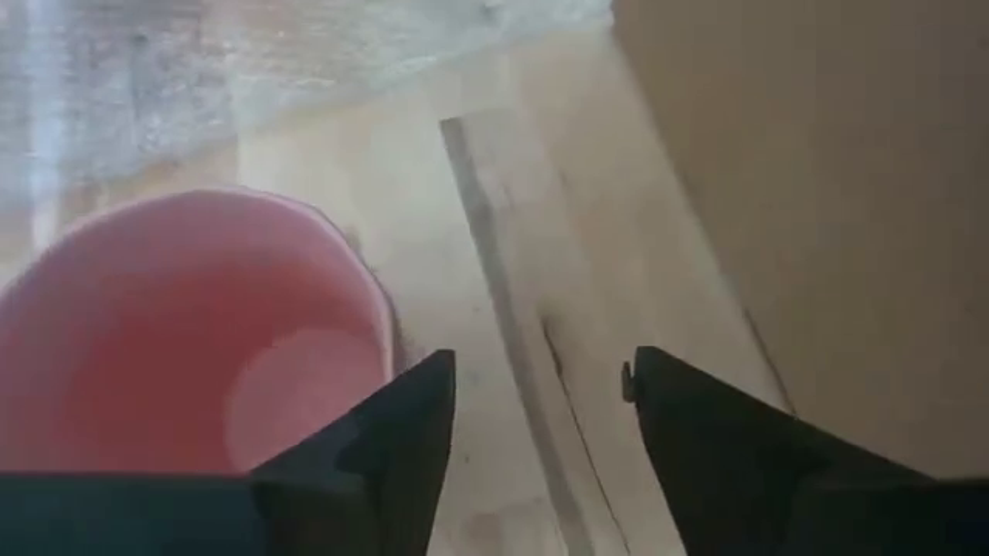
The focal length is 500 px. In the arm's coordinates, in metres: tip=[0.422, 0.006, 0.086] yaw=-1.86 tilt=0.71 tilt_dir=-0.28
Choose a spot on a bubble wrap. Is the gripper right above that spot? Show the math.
Bubble wrap: pixel (139, 77)
Where the gripper would land: (524, 408)
Error right in the image ≈ -0.179 m
Error up in the image ≈ 0.149 m
Image right, in the arm's axes = (cos(yaw), sin(yaw)) = (cos(-1.86), sin(-1.86)) = (-0.285, -0.958)
Image up, in the arm's axes = (-sin(yaw), cos(yaw)) = (0.958, -0.285)
Move = error right × image right + error up × image up = -0.179 × (-0.285, -0.958) + 0.149 × (0.958, -0.285) = (0.194, 0.129) m
Goal = tip + move = (0.422, 0.006) + (0.194, 0.129) = (0.616, 0.135) m
Length of the move = √(0.194² + 0.129²) = 0.233 m
Lined up (within 0.02 m)? 0.233 ≥ 0.02, so no
